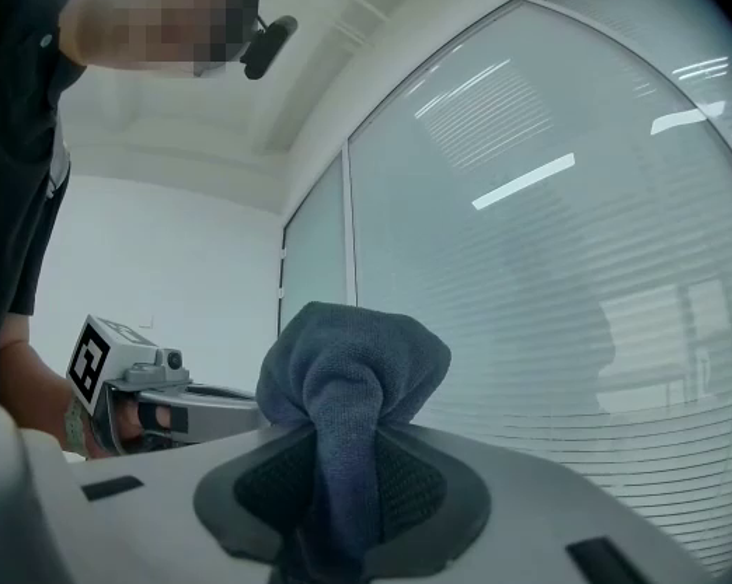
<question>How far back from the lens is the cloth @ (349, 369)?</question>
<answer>9.1 cm</answer>
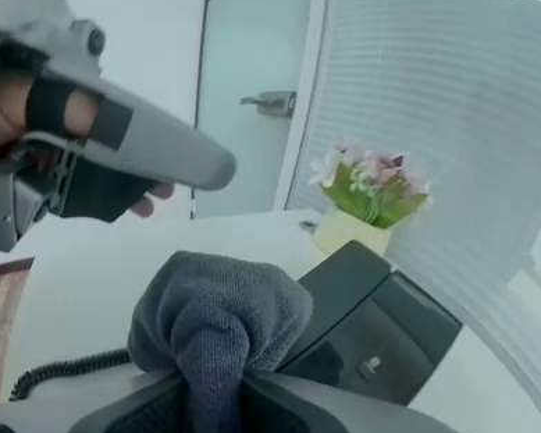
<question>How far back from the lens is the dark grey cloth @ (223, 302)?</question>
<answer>8.7 cm</answer>
